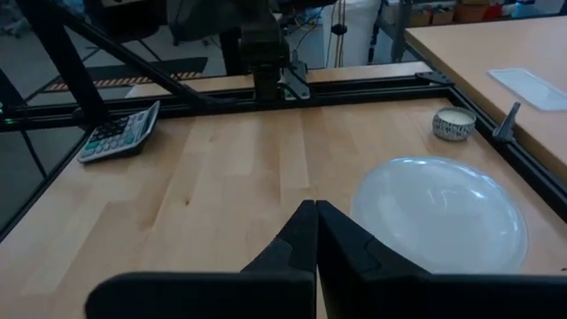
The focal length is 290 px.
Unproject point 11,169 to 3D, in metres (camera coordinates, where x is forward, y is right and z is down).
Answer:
(0.512, -0.491, 0.016)

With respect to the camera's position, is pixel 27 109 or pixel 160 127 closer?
pixel 160 127

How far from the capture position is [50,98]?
2416mm

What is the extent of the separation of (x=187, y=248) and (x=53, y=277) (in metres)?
0.156

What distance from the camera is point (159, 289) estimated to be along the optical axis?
0.036m

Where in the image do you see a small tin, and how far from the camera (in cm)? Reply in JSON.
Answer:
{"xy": [454, 123], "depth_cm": 45.2}

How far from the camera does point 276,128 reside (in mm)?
535

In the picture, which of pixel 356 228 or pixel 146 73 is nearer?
pixel 356 228

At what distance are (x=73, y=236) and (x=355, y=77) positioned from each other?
23.73 inches

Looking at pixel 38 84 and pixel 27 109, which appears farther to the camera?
pixel 38 84

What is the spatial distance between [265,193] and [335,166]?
117 millimetres

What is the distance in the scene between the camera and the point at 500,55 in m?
0.712

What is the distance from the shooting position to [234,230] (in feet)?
1.208

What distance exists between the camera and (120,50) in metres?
0.507

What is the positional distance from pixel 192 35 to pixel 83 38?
459 millimetres

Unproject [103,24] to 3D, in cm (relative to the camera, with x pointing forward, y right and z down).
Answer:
(22.7, -14.5, -10.8)

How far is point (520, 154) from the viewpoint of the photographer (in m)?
0.414

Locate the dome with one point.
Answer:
[439, 213]

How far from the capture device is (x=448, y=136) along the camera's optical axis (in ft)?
1.526
